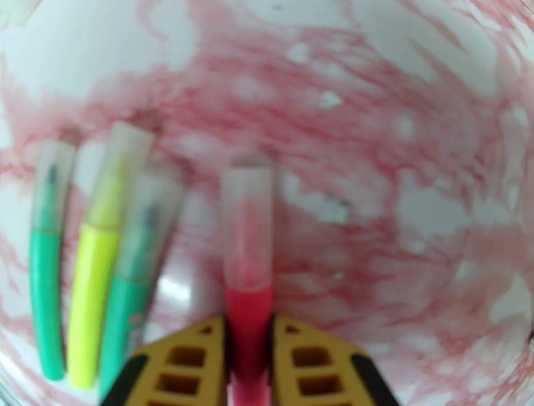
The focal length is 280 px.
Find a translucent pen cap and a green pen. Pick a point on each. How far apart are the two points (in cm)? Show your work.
Translucent pen cap: pixel (247, 181), depth ≈ 7.9 cm
Green pen: pixel (156, 193), depth ≈ 9.0 cm
Gap in the image plane ≈ 3.1 cm
Depth gap = 9.0 − 7.9 = 1.1 cm
Straight-line distance = √(gap in the image plane² + depth gap²) = √(3.1² + 1.1²) = 3.3 cm
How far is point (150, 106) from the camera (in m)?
0.09
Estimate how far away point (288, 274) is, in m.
0.09
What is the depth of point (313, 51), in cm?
8.6
